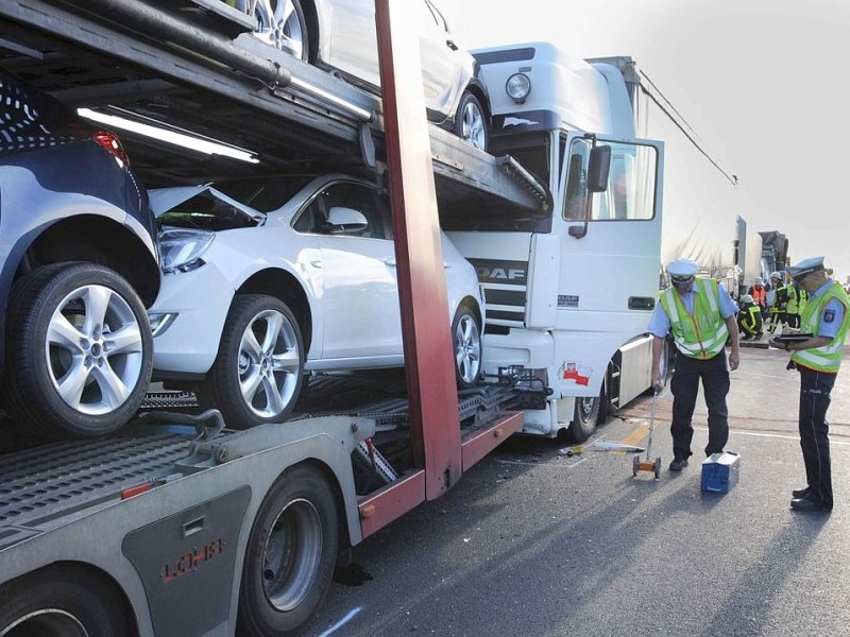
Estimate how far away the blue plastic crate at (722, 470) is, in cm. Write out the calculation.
Endpoints: (721, 452), (721, 495)
Real span ≈ 31.2 cm
Span in the image = 495 - 452 = 43 px
Focal length ≈ 800 px
Depth = focal length * real span / span in the image = 800 * 31.2 / 43 = 580.5 cm
